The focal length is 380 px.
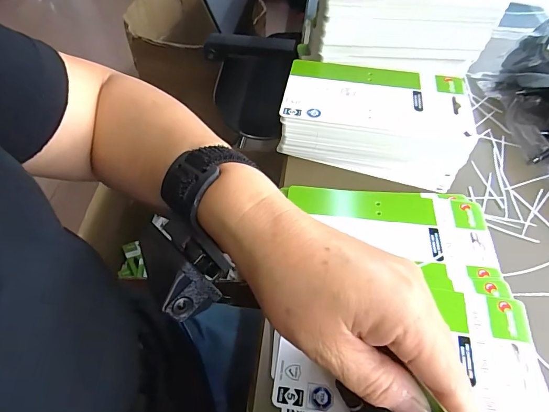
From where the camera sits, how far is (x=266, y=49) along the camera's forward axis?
732mm

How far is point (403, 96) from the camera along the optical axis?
0.374 metres

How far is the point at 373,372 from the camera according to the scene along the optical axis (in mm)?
160

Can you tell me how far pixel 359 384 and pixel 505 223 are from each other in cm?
26.6

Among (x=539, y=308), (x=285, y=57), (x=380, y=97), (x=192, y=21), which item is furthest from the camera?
(x=192, y=21)

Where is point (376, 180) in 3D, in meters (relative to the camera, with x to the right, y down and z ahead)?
(0.105, -0.026, 0.386)

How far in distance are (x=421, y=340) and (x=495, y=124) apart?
0.382 m

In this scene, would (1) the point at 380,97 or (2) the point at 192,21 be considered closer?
(1) the point at 380,97

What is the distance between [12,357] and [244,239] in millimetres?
108

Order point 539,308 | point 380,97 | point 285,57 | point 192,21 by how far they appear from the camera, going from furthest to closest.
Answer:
point 192,21 → point 285,57 → point 380,97 → point 539,308

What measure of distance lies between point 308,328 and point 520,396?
0.195 m

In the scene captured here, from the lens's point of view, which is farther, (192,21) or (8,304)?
(192,21)

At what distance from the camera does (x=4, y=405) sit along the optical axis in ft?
0.500

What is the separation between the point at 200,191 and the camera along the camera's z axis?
193 millimetres

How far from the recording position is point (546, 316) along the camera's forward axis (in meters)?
0.296

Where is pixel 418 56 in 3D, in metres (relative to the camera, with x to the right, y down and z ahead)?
(0.162, -0.167, 0.420)

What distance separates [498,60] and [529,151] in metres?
0.143

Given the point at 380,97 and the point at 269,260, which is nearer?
the point at 269,260

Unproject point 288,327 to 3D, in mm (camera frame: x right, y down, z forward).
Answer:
(6, 52, 162)

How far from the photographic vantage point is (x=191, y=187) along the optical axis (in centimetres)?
19.5

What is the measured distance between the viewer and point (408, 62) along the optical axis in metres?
0.426

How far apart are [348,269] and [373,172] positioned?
250 mm

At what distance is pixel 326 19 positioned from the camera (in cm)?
39.2
